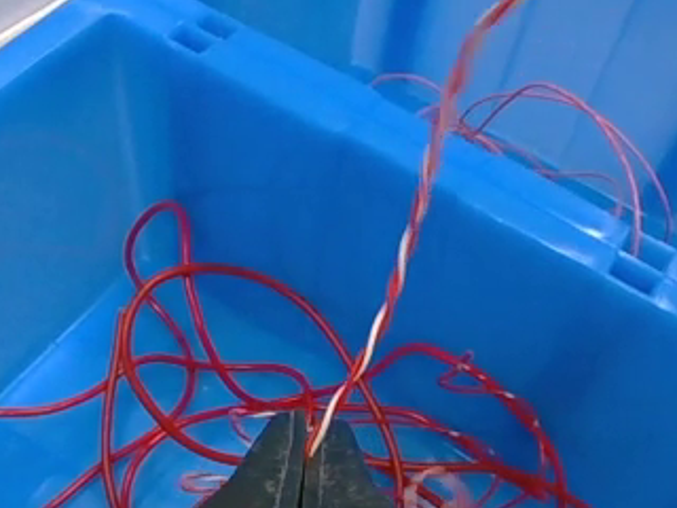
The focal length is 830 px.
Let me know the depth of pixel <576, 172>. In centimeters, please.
37.3 centimeters.
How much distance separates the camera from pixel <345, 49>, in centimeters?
39.3 centimeters.
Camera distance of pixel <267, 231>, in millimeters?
268 millimeters.
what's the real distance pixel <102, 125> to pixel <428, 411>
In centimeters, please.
14.0 centimeters.
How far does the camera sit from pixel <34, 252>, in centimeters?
26.1 centimeters.
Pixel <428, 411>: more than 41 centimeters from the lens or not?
No.
